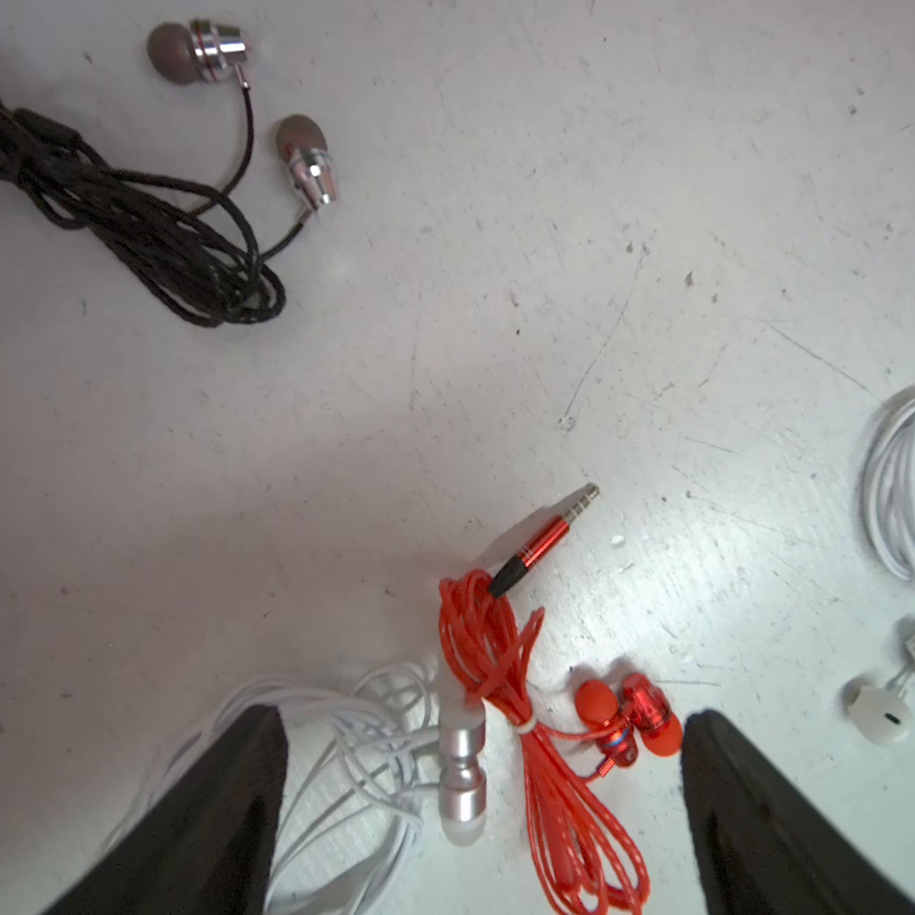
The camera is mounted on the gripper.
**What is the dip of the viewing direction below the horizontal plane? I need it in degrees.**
86

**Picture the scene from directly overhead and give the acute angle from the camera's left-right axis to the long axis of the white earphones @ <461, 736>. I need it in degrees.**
90

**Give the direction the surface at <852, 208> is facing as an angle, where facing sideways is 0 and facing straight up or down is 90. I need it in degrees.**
90

